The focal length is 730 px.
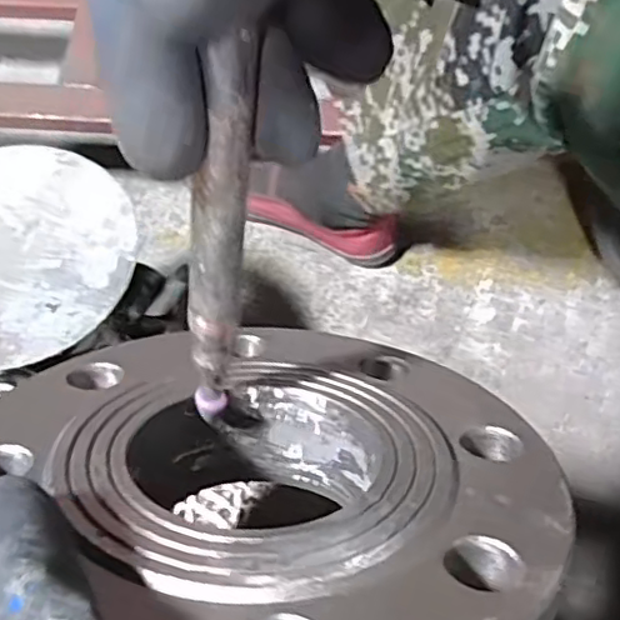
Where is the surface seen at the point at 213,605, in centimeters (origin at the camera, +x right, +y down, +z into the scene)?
(-2.4, 7.3, 17.4)

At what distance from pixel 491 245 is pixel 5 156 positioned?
0.472 meters

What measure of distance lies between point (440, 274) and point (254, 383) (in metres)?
0.508

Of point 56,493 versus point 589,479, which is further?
point 589,479

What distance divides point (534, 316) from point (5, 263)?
48.9cm

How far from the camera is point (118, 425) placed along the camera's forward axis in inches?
9.55

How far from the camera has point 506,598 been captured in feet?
0.589

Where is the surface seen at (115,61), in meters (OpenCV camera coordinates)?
(-0.044, -0.056, 0.173)

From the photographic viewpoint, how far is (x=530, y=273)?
2.464ft

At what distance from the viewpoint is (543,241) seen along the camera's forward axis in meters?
0.769

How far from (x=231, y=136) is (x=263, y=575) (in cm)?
11.2

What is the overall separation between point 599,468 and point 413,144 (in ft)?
1.117

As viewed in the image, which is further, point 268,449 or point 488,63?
point 488,63

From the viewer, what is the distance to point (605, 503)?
2.108 ft

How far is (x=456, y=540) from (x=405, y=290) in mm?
553

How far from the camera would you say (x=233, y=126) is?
19.0 centimetres

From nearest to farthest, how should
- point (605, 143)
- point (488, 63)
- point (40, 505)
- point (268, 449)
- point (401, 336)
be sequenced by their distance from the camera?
1. point (40, 505)
2. point (268, 449)
3. point (605, 143)
4. point (488, 63)
5. point (401, 336)

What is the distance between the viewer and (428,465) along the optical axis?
0.228m

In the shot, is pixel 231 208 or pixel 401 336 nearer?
pixel 231 208

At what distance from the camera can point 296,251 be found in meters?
0.762

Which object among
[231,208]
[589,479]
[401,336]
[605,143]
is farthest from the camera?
[401,336]

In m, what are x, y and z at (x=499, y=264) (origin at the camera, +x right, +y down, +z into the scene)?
(0.193, -0.045, 0.757)

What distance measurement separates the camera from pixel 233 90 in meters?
0.185
